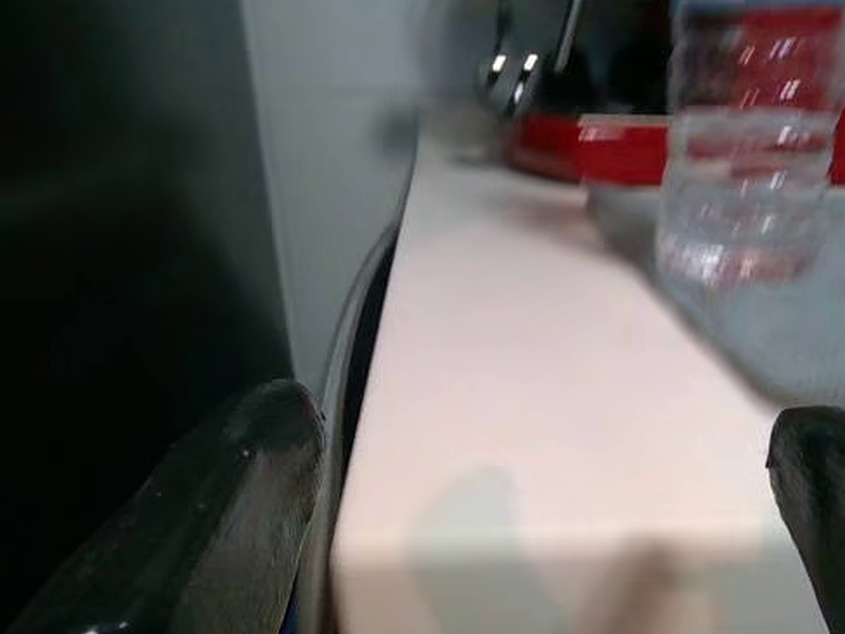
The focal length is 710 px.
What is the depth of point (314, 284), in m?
0.703
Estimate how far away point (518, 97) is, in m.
0.460
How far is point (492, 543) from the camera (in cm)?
13.5
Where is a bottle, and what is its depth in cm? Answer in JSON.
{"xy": [764, 4], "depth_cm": 21.8}
